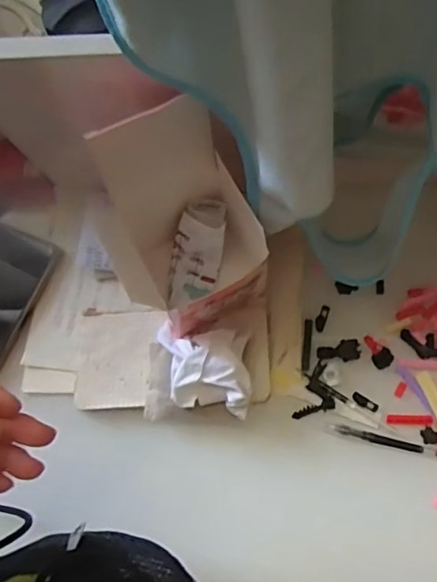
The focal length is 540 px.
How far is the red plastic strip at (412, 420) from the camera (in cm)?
48.6
